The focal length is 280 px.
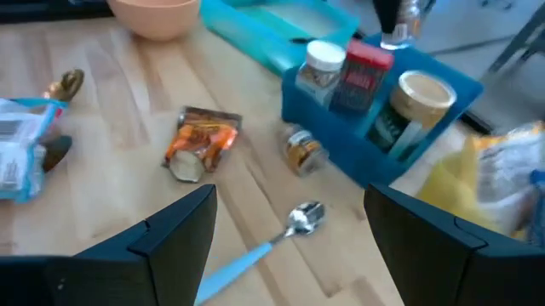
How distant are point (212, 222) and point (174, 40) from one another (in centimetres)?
46.3

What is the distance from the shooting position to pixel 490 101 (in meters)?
2.114

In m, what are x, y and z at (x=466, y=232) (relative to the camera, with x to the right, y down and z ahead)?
(0.046, 0.020, 0.065)

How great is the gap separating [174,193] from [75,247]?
9.4 centimetres

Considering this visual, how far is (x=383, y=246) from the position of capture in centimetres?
9.3

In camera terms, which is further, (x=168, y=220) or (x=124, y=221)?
(x=124, y=221)

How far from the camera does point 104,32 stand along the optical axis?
46.4 cm

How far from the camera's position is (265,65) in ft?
1.523

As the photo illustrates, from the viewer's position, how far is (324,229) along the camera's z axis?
28.5 cm

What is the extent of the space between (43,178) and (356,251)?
312 mm

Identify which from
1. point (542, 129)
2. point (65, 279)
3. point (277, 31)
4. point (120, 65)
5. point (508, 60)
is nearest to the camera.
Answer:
point (65, 279)

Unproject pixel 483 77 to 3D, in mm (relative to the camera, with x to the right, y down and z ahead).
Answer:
(1813, -623, 2345)

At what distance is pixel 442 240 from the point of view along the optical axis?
66 mm

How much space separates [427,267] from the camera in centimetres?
7.1

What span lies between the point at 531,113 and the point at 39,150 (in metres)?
2.852

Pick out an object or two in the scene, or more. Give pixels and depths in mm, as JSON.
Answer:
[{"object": "small jar", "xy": [303, 152], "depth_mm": 303}, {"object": "red box", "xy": [364, 78], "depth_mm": 384}, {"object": "white-lidded jar", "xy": [322, 63], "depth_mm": 298}]

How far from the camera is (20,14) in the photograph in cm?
44.1

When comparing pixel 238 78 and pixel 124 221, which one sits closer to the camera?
pixel 124 221
